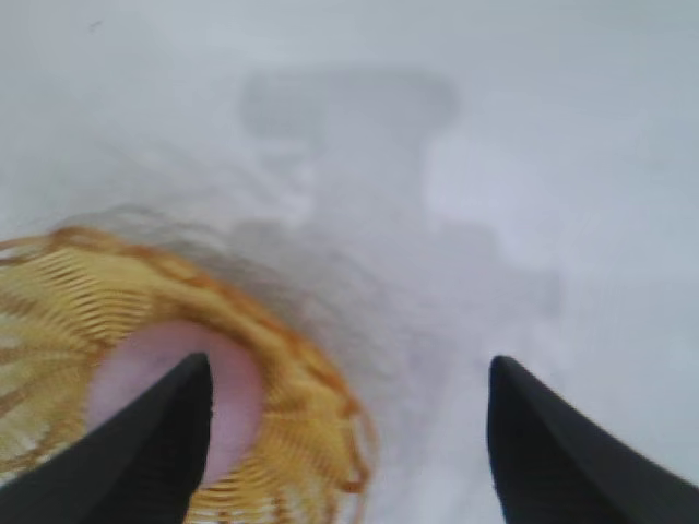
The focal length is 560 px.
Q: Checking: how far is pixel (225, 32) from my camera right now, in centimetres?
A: around 21.0cm
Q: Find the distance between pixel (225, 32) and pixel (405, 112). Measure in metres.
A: around 0.074m
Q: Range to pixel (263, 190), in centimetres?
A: around 22.1cm
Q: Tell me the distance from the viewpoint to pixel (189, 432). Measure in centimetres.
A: around 10.4cm
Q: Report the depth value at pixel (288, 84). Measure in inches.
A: around 8.4in
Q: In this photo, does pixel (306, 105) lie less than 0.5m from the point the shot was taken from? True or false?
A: true
